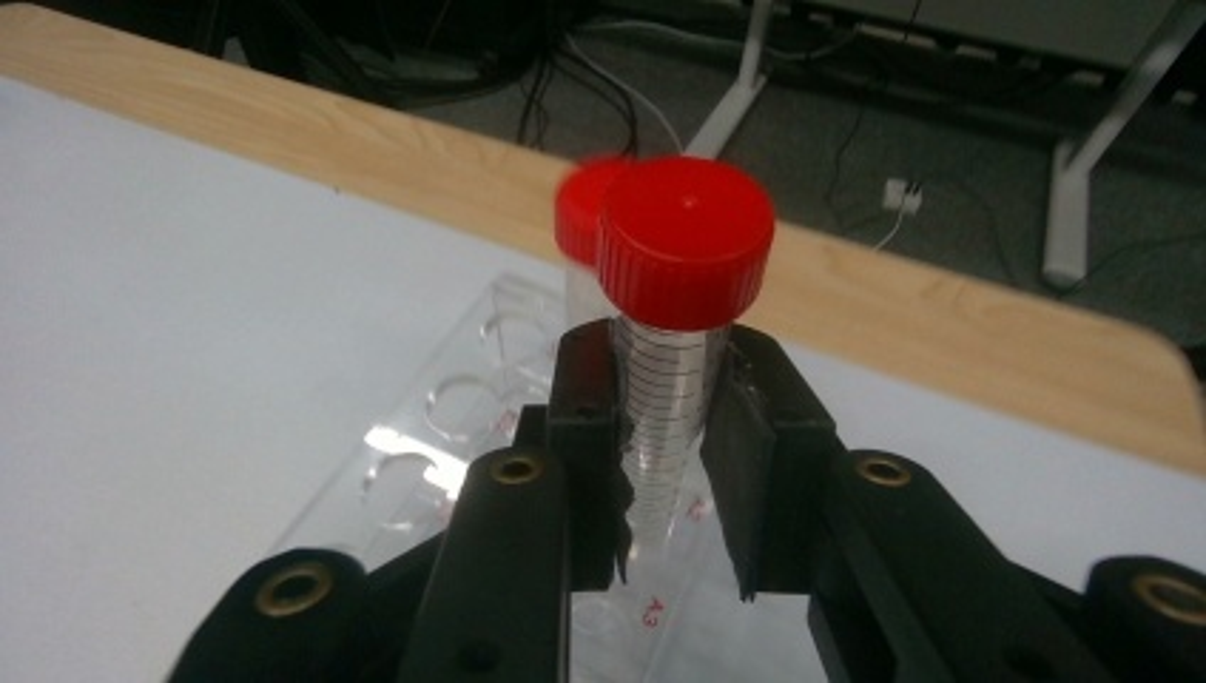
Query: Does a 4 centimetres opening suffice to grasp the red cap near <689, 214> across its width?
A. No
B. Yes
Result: B.
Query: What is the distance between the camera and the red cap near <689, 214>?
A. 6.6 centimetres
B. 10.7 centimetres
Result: A.
